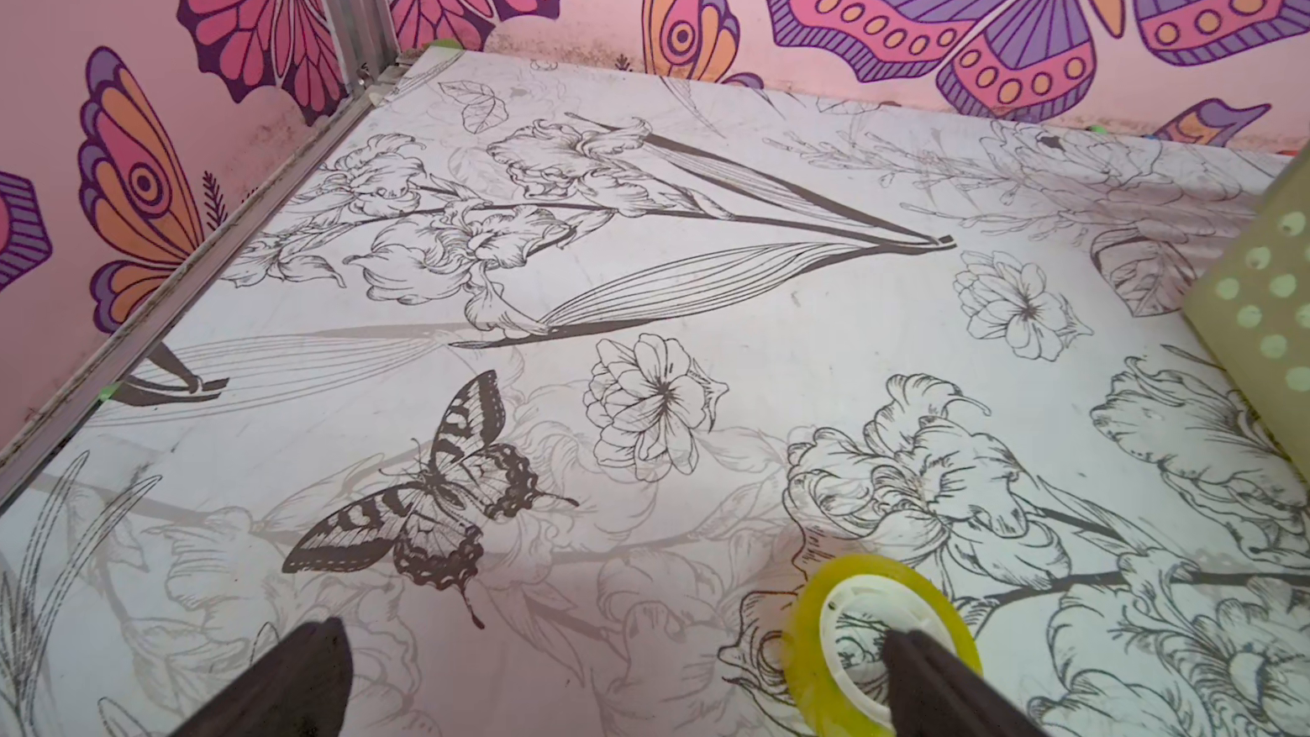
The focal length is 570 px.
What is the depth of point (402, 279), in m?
0.257
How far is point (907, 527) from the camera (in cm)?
18.9
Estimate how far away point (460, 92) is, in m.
0.367
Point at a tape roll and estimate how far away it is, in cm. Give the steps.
Location: (862, 593)
Endpoints: (804, 719), (934, 586)
Size in the image = √((934 − 804)² + (719 − 586)²) = 186 px
True size ≈ 5.0 cm
Distance = focal length × true size ÷ size in the image = 570 × 5.0 ÷ 186 = 15.3 cm
